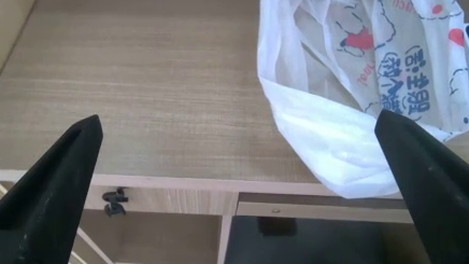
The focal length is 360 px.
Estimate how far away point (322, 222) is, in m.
1.114
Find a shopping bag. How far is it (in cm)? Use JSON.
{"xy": [345, 58], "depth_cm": 49.3}
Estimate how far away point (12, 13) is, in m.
0.492
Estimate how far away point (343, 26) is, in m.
0.527
